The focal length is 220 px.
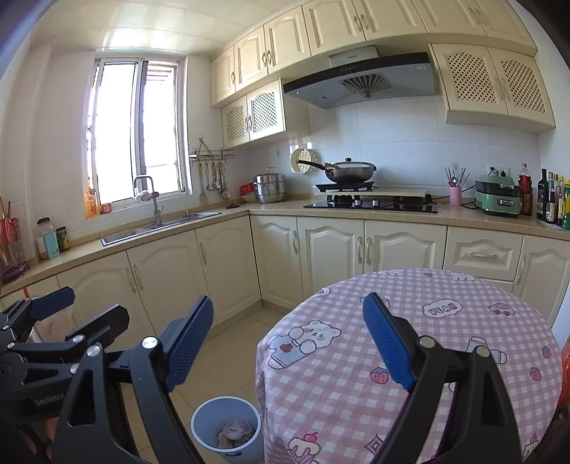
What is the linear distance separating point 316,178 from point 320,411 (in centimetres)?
169.0

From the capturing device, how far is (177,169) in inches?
67.55

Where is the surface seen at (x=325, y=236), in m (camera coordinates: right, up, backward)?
(0.205, 0.016, -1.160)

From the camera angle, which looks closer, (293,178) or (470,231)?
(470,231)

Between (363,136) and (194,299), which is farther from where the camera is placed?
(363,136)

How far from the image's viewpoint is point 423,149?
3.798ft

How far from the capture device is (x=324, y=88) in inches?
43.49

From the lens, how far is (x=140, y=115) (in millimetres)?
1279

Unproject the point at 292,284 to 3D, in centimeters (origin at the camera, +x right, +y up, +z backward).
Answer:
(3.3, -29.4, -141.7)

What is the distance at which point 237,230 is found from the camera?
1.418 m

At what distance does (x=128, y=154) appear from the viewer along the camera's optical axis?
1308 millimetres

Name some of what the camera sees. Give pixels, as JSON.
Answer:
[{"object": "trash", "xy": [235, 434]}]

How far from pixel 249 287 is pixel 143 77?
2.012 metres

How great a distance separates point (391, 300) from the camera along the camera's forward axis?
0.412 m

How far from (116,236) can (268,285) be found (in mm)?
1105

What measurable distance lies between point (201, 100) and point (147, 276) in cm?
159.7

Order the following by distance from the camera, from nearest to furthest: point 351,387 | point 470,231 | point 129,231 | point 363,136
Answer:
point 351,387
point 470,231
point 129,231
point 363,136

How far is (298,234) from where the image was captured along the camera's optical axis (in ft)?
4.176
